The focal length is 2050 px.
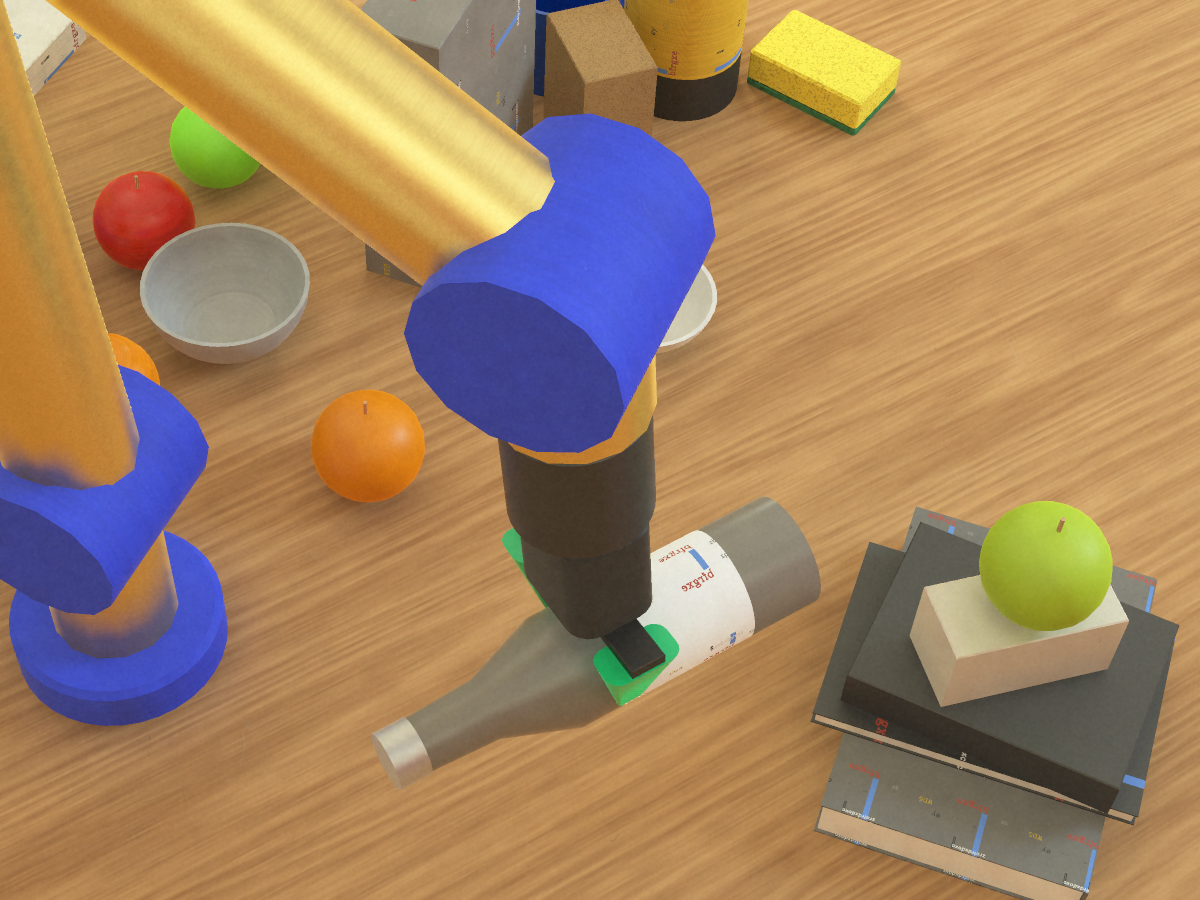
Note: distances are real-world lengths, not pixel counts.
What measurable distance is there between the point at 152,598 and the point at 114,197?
0.332 metres

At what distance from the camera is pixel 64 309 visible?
3.121 ft

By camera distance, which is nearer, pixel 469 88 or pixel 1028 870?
pixel 1028 870

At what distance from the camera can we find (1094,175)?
148.0 centimetres

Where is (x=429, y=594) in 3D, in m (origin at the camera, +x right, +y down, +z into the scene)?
(-0.103, 0.087, 1.230)

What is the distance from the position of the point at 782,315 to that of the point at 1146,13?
44.6 cm

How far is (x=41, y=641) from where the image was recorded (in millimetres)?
1157

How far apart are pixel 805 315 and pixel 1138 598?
0.305 m

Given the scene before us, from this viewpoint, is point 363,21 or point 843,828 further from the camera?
point 843,828

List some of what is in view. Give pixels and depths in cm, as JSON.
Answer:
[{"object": "sponge", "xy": [823, 72], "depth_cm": 148.7}]

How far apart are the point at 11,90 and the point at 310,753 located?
448 millimetres

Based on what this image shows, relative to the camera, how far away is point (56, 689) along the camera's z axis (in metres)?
1.142

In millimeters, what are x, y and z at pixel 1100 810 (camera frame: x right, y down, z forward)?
(272, 196, 1113)

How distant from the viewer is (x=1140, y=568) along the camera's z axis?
1.266 metres

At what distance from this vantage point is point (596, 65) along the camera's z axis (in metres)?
1.385

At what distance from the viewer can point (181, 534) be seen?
1.249 meters

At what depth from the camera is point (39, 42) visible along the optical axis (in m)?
1.477

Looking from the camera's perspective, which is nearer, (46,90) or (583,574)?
(583,574)
